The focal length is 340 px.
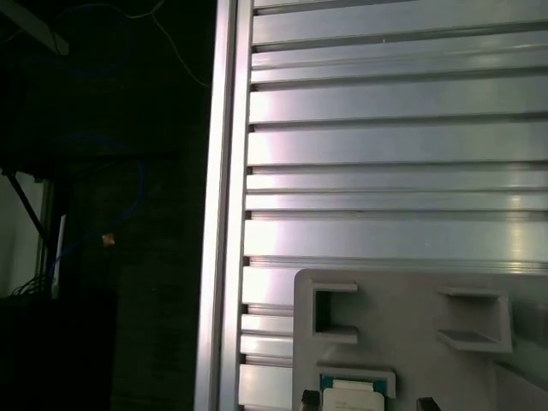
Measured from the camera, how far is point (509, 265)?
0.277 metres

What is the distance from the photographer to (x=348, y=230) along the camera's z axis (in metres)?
0.286

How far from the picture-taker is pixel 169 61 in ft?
4.255

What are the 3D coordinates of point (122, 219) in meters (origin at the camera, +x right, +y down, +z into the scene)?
(-0.560, 0.034, 1.247)

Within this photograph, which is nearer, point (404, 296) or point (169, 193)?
point (404, 296)

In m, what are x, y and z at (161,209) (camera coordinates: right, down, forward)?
(-0.413, -0.004, 1.244)

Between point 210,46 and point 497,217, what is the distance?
1.294m

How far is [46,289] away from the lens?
45.30 inches

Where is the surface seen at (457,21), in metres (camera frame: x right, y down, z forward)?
(0.160, -0.165, 0.292)

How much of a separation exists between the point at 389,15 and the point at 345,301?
0.251 metres

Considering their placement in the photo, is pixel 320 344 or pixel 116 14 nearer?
pixel 320 344

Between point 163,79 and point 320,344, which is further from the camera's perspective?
point 163,79

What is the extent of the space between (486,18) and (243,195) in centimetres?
26.2

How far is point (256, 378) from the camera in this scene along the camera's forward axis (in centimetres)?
28.4

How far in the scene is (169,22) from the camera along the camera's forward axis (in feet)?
4.306

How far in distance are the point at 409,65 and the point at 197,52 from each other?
3.941 feet

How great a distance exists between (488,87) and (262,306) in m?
0.271

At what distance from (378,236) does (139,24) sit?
1.407 metres

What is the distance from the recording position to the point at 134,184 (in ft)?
4.108

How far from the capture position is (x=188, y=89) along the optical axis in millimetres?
1290

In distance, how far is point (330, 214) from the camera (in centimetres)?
28.7
